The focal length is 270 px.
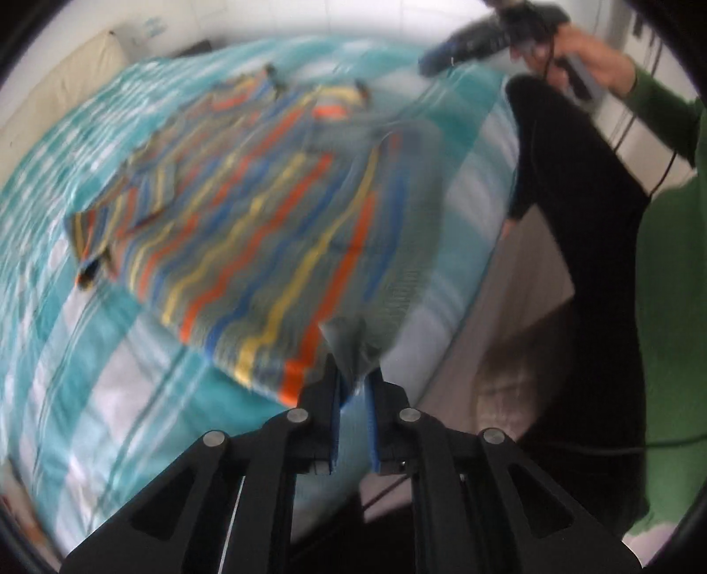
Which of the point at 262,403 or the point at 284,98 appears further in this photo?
the point at 284,98

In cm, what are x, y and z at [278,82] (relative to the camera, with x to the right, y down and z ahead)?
(-12.2, -35.6, 35.0)

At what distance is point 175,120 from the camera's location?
0.327 meters

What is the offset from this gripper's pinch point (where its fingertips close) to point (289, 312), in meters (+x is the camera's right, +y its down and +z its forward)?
(-0.034, -0.023, 0.022)

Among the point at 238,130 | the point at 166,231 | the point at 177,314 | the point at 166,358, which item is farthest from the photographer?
the point at 238,130

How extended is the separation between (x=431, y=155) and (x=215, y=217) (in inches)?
8.34

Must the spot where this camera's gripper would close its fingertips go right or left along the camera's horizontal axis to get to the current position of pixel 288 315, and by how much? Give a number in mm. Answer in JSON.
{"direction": "left", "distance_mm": 34}

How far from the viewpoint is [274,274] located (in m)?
0.168

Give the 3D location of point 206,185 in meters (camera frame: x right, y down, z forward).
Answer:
(-0.139, -0.104, 0.223)

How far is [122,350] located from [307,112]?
13.01 inches

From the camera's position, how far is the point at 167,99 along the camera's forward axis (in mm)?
394

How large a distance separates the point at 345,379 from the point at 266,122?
1.059ft

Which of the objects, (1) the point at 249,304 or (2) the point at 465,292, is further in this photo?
(2) the point at 465,292

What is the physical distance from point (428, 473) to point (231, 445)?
0.053 metres

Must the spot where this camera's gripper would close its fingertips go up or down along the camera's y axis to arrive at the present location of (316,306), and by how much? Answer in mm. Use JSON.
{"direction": "up", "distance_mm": 27}

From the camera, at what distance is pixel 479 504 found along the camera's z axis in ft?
0.164

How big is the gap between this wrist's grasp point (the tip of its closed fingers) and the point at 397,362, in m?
0.049

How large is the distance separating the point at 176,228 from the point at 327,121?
20.3 cm

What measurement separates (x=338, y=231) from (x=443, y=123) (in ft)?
0.741

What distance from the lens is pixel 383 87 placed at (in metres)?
0.314

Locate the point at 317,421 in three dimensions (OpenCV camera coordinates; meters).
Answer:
(-0.010, 0.038, 0.075)

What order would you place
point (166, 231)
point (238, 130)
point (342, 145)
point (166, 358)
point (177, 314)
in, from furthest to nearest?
point (238, 130), point (342, 145), point (166, 231), point (166, 358), point (177, 314)

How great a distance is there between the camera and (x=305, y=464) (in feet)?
0.207

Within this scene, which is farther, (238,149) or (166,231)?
(238,149)

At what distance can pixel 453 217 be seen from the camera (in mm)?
216

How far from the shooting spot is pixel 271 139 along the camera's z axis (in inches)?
9.86

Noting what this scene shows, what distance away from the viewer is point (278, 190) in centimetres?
20.9
